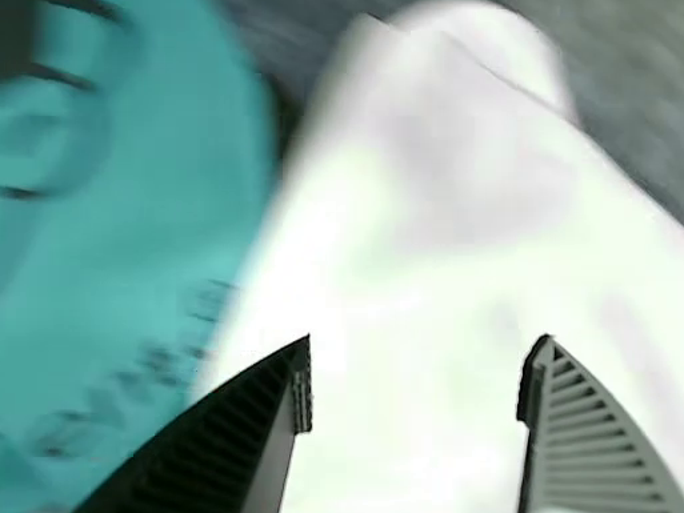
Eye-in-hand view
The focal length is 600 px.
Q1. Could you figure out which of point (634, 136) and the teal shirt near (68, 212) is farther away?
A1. point (634, 136)

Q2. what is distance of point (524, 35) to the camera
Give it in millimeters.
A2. approximately 159 mm

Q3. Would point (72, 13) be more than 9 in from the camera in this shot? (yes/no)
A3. no

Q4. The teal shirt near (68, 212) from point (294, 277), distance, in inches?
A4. approximately 2.3 in

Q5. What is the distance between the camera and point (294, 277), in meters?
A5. approximately 0.159 m

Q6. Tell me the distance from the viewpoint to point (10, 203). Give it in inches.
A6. approximately 4.8 in

